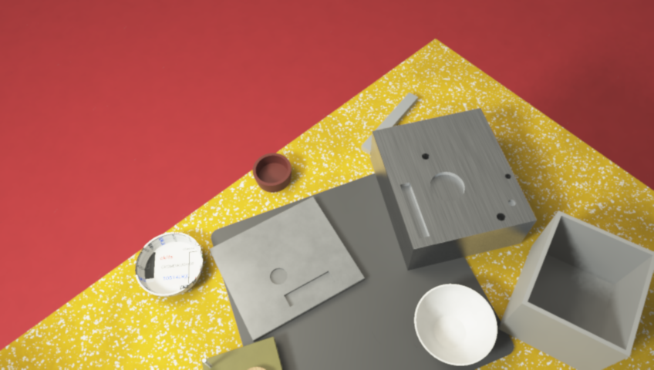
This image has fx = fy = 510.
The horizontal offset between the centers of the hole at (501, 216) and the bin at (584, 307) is 11.8 cm.
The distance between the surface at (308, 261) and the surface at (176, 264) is 18.0 cm.
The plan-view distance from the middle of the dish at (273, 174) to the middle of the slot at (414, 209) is 21.6 cm.
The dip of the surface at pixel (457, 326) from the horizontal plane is 0°.
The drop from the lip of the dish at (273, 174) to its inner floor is 1.8 cm.
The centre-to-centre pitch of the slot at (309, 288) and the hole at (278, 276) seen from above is 4.5 cm.
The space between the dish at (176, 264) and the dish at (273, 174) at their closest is 12.0 cm.
